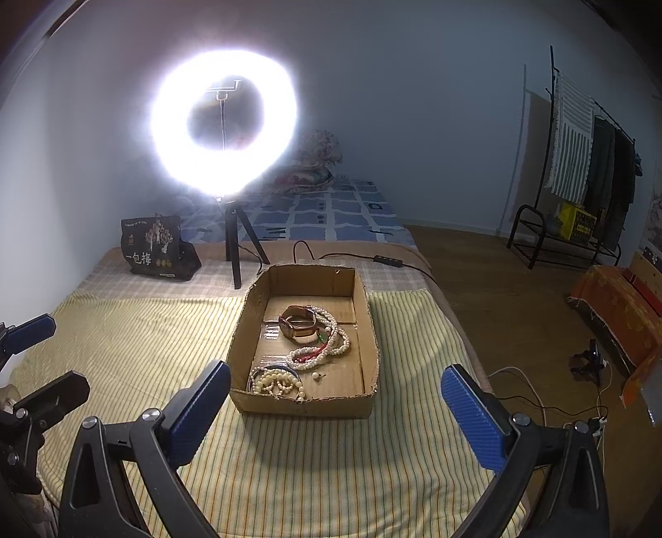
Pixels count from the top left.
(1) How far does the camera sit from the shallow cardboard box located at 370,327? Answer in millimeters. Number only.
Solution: 331
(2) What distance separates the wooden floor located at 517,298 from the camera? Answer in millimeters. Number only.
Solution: 1094
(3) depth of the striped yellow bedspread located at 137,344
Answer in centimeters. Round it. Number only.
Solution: 35
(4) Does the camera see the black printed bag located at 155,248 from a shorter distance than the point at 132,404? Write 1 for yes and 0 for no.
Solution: 0
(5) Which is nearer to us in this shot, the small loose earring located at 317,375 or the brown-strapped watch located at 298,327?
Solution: small loose earring
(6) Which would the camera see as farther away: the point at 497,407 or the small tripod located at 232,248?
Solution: small tripod located at 232,248
